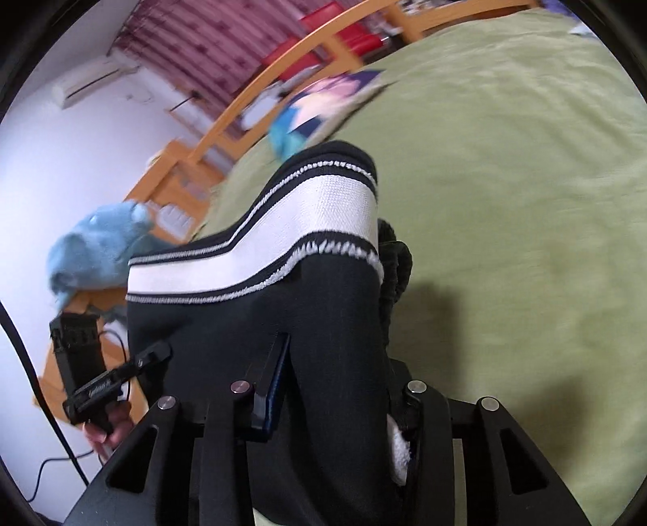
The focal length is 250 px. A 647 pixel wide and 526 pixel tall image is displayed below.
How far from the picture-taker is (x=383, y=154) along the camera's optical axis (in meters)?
0.362

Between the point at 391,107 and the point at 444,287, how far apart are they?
431mm

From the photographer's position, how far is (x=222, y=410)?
0.064m

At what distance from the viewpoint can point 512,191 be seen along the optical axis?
19.0cm

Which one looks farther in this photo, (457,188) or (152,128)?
(152,128)

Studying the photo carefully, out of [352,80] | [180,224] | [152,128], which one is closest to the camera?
[352,80]

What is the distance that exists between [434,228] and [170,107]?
2.557m

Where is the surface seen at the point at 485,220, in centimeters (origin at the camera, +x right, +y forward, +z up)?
(15.0, 20.2, 5.3)

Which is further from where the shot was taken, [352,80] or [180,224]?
[180,224]

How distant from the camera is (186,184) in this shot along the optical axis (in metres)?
1.042

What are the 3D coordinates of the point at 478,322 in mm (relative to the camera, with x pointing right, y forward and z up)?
(117, 168, -37)

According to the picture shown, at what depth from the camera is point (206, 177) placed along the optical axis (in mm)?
1105

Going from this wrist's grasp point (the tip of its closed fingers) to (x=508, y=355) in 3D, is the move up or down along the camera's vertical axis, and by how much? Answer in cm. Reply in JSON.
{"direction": "down", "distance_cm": 2.1}

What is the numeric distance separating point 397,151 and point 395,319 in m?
0.268

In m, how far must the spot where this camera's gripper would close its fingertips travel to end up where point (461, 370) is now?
0.110

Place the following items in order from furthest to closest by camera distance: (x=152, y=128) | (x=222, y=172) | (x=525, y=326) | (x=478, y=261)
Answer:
(x=152, y=128) → (x=222, y=172) → (x=478, y=261) → (x=525, y=326)

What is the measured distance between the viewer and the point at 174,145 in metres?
0.969

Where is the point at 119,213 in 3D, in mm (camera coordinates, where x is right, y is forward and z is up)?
(-656, 560, 197)

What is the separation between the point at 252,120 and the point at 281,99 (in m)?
0.287

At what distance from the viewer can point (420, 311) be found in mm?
208

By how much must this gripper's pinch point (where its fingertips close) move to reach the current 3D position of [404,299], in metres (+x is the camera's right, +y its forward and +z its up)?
(0.069, 0.096, 0.015)

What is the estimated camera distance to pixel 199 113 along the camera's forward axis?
197.4cm

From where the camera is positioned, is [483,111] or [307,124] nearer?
[483,111]

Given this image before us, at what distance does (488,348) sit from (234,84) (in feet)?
8.542

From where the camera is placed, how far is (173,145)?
96.2 cm

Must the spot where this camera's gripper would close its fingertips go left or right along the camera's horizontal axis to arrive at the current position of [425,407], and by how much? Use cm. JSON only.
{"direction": "right", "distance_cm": 3.0}

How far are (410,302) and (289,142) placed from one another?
1.609 feet
